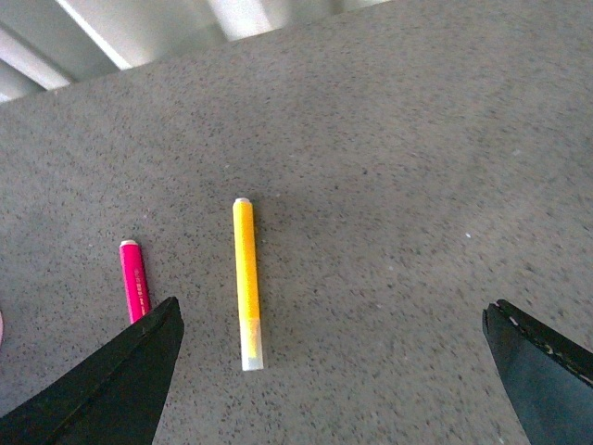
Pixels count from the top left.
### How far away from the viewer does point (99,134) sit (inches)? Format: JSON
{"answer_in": 15.5}

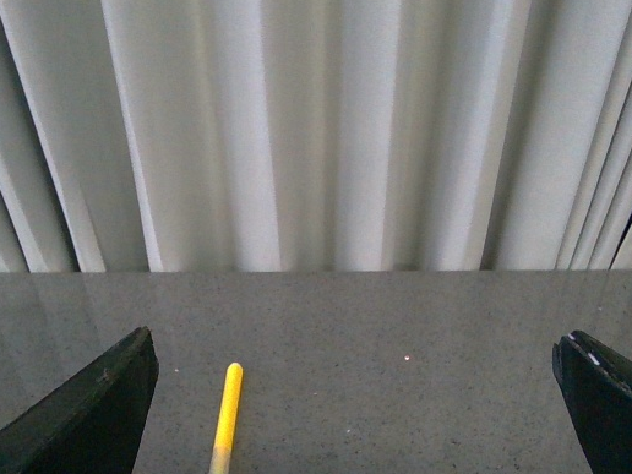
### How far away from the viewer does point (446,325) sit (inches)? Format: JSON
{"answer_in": 22.6}

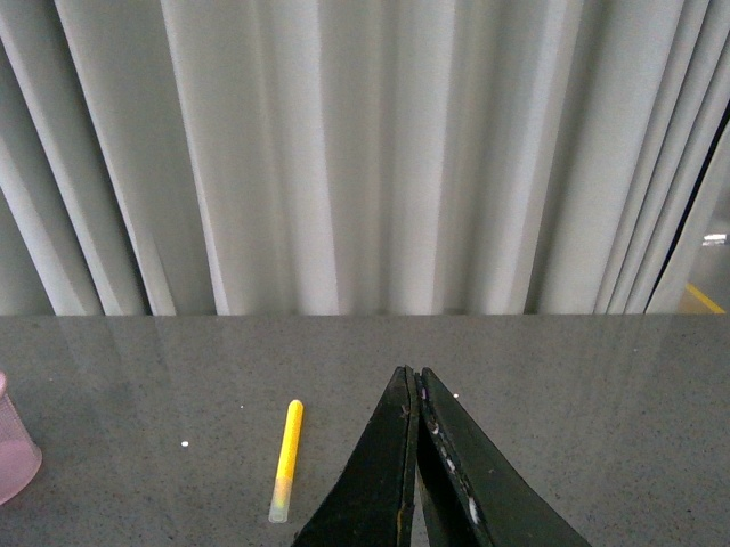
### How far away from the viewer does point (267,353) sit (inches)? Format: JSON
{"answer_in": 23.6}

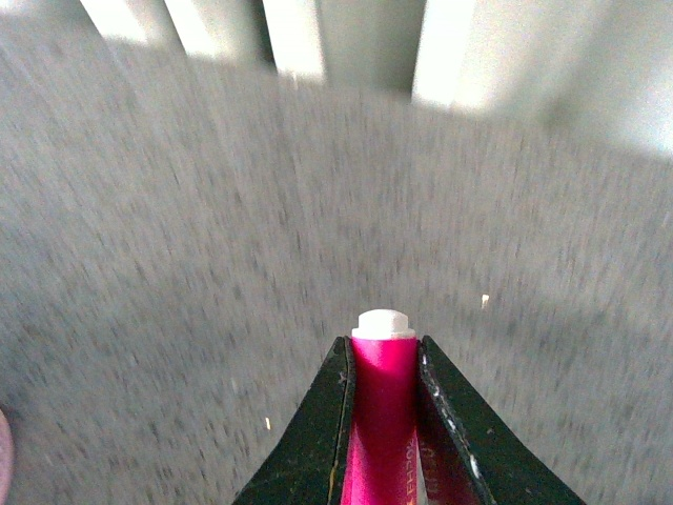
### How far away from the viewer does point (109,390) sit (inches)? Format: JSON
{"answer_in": 7.1}

